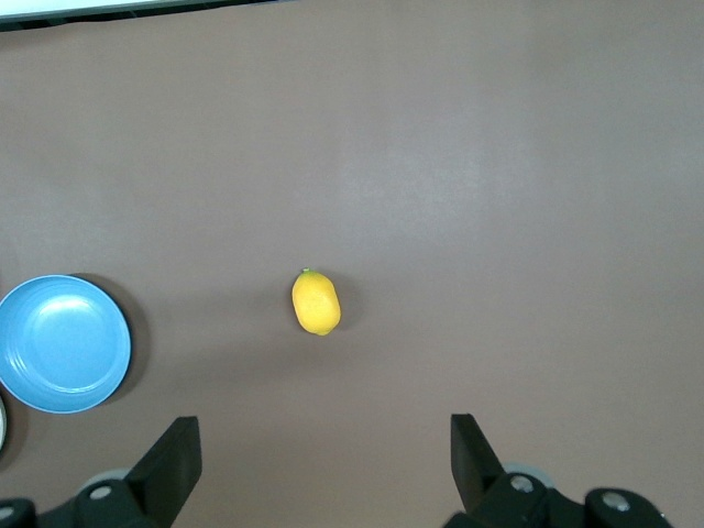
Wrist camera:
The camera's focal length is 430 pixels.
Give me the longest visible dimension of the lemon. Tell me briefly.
The span of the lemon along its longest direction is 9.4 cm.
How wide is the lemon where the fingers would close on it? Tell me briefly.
The width across the lemon works out to 6.0 cm.
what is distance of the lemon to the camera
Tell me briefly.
The estimated depth of the lemon from the camera is 55.4 cm.
